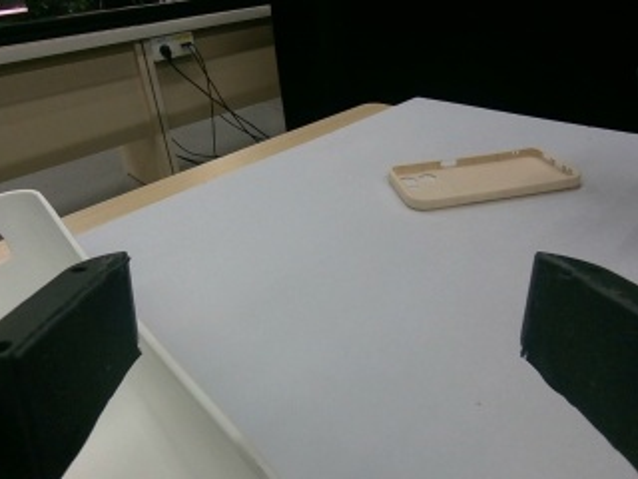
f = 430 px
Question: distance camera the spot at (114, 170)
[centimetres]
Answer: approximately 225.8 centimetres

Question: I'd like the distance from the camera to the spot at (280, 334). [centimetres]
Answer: approximately 28.2 centimetres

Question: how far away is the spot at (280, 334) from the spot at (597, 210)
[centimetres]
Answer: approximately 30.2 centimetres

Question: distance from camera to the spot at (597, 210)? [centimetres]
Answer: approximately 39.0 centimetres

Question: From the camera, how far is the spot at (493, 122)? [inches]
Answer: approximately 22.8 inches

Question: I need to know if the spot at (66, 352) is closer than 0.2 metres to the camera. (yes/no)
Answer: yes

